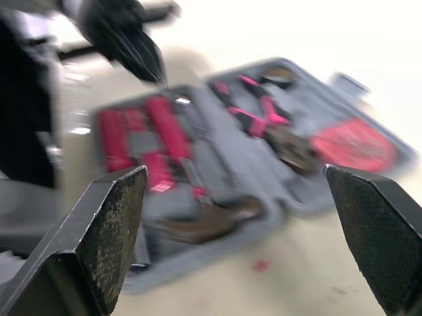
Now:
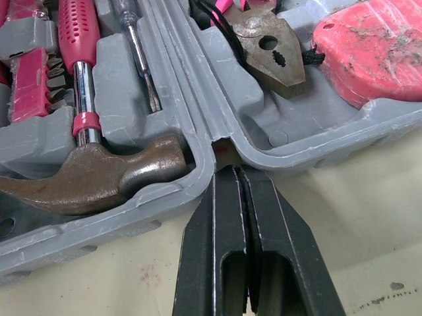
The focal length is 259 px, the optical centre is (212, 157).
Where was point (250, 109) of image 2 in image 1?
[287, 182]
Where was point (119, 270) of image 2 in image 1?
[231, 274]
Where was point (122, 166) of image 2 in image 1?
[230, 214]
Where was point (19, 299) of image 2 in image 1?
[174, 295]
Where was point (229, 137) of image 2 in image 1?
[283, 197]
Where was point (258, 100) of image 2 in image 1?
[293, 177]
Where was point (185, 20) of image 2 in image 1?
[242, 134]
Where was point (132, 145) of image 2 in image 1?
[226, 203]
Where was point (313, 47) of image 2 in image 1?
[314, 149]
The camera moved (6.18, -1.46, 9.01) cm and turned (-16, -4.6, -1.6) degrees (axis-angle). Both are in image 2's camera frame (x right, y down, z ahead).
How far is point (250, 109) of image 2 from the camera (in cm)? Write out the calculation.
In image 1: (287, 182)
Lens distortion: small
Without the rotation = (287, 182) rotated by (16, 4.6, 1.6) degrees = (312, 111)
Disparity in x = 312 - 250 = 62 px
Pixels from centre = 312 - 212 = 100 px
Depth = (focal length × move right - pixels from centre × move ahead) / disparity = (259 × 6.18 - 100 × 9.01) / 62 = (1600.62 - 901) / 62 = 699.62 / 62 = 11.3 cm
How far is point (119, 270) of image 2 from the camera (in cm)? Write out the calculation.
In image 1: (231, 274)
Lens distortion: small
Without the rotation = (231, 274) rotated by (16, 4.6, 1.6) degrees = (248, 196)
Disparity in x = 248 - 119 = 129 px
Pixels from centre = 248 - 212 = 36 px
Depth = (focal length × move right - pixels from centre × move ahead) / disparity = (259 × 6.18 - 36 × 9.01) / 129 = (1600.62 - 324.36) / 129 = 1276.26 / 129 = 9.9 cm
